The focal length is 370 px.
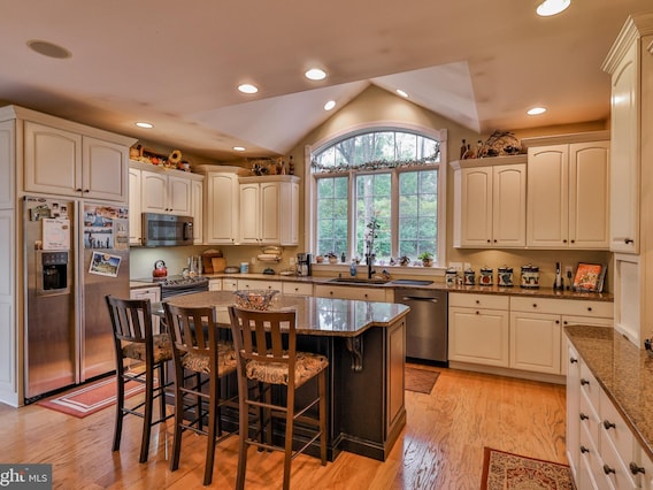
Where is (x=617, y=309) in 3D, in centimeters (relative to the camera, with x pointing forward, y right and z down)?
(211, 171, 38)

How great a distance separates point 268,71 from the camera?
9.07 ft

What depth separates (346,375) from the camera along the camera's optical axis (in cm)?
250

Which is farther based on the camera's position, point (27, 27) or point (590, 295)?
point (590, 295)

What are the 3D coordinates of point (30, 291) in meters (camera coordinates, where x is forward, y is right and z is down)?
(3.21, -2.48, 0.39)

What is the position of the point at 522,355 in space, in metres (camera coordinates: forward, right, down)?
(3.63, 1.97, 1.11)

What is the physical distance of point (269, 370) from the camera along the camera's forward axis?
210 centimetres

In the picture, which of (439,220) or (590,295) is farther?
(439,220)

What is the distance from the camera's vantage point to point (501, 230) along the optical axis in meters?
3.99

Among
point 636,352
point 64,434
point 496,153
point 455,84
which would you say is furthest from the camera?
point 496,153

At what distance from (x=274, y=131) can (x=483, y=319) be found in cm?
352

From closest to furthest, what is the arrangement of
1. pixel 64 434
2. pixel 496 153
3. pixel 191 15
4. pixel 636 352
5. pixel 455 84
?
pixel 636 352 < pixel 191 15 < pixel 64 434 < pixel 455 84 < pixel 496 153

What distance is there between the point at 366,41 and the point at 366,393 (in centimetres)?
226

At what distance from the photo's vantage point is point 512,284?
410 cm

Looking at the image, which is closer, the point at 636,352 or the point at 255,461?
the point at 636,352

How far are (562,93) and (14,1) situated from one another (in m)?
3.81

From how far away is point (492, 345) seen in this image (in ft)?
12.3

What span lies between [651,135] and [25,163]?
14.2 feet

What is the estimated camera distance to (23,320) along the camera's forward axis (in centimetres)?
320

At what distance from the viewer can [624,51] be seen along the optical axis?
6.12ft

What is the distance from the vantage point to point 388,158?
5056 mm

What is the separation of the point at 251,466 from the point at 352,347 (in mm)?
966

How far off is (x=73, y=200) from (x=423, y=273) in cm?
384
